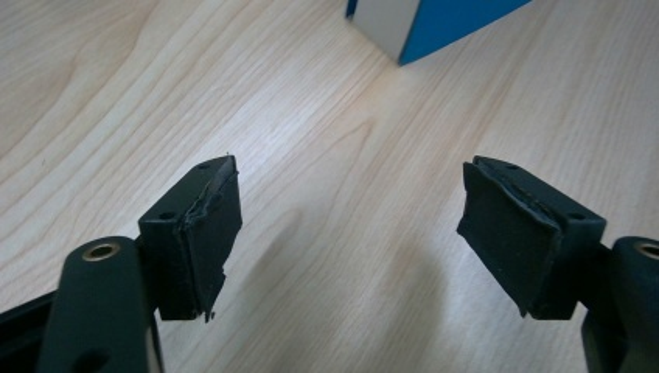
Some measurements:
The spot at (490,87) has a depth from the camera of 15.3 centimeters.
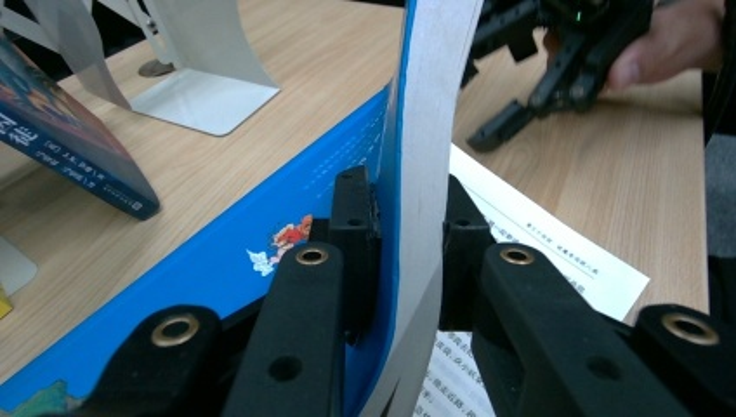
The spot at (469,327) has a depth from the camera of 8.9 centimeters.
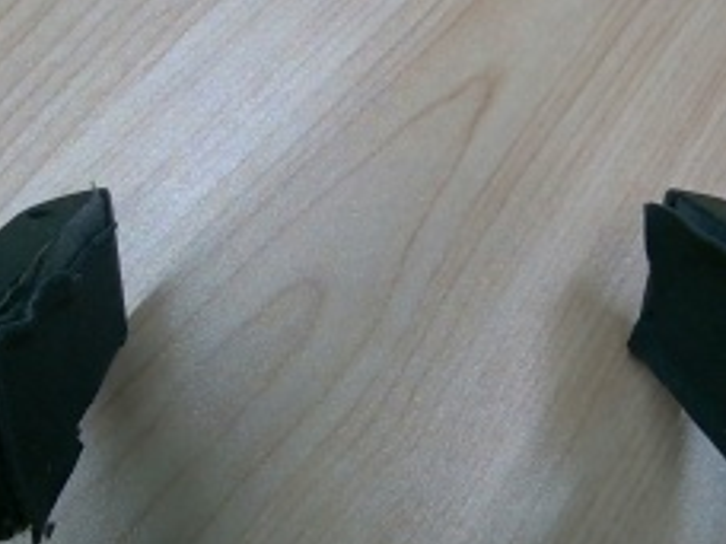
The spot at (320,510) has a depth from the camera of 9.2 centimeters.
